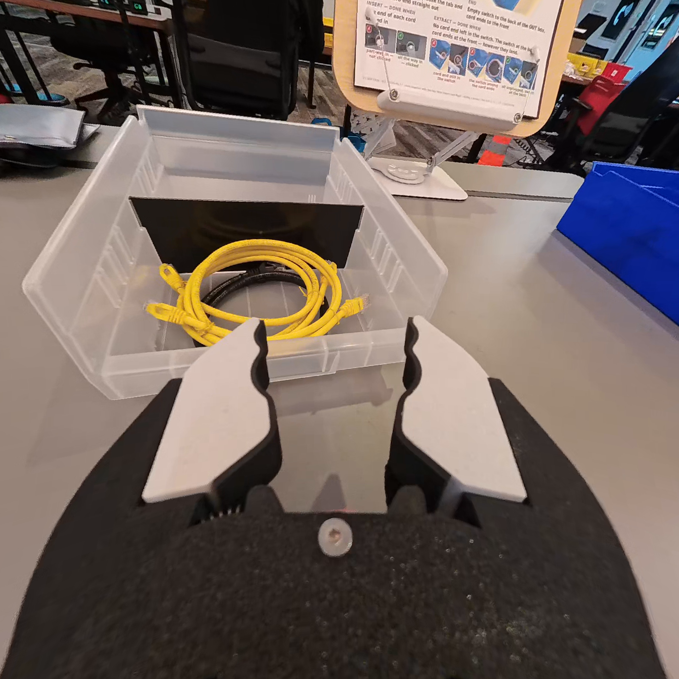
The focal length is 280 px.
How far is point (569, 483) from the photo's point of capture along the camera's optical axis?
61mm

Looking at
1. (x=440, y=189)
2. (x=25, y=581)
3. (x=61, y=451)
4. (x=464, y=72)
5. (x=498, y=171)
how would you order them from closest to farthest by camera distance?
(x=25, y=581) < (x=61, y=451) < (x=464, y=72) < (x=440, y=189) < (x=498, y=171)

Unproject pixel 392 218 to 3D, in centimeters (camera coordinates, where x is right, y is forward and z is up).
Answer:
(4.3, 23.2, 9.9)

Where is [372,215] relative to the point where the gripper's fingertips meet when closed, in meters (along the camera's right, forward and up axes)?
(0.031, 0.120, 0.105)

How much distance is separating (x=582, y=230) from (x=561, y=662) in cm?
59.9

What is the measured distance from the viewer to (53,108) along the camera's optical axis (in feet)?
1.427

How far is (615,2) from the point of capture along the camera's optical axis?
4.532 m

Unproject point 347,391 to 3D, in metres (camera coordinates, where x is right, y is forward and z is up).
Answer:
(0.006, 0.231, -0.042)

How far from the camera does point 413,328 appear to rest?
4.55 inches

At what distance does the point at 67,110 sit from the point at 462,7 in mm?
586

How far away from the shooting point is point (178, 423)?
7.5 centimetres

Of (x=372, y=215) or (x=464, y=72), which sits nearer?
(x=372, y=215)

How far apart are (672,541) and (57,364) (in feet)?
1.472

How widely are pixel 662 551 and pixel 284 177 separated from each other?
19.00 inches

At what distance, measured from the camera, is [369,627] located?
0.040 metres

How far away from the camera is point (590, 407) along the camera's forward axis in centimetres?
25.7

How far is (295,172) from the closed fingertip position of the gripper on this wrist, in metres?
0.305

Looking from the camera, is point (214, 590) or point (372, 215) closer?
point (214, 590)

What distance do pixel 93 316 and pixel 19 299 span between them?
0.158 metres

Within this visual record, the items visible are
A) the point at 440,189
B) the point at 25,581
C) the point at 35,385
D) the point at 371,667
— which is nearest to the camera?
the point at 371,667

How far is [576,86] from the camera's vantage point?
218.8 centimetres

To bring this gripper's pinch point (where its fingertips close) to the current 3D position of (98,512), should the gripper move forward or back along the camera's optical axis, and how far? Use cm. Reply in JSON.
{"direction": "back", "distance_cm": 8.7}

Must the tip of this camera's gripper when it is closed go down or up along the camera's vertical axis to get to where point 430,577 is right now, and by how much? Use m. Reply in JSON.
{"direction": "down", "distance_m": 0.047}

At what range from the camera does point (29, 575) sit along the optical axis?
0.453ft

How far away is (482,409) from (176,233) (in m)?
0.275

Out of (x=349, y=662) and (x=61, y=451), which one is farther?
(x=61, y=451)

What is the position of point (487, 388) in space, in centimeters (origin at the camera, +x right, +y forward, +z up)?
(4.4, 8.5, -1.5)
